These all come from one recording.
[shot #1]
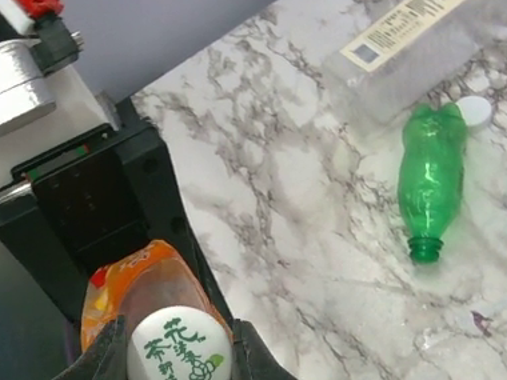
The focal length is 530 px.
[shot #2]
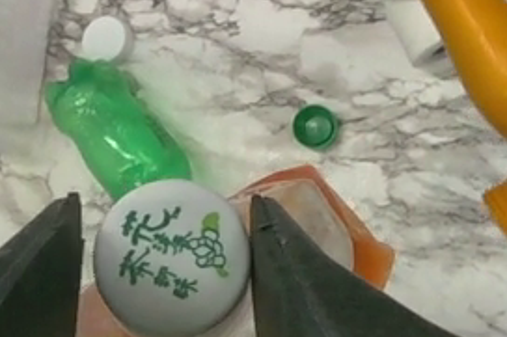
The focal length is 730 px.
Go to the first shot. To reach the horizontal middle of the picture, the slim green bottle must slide left.
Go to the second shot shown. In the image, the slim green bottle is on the left.
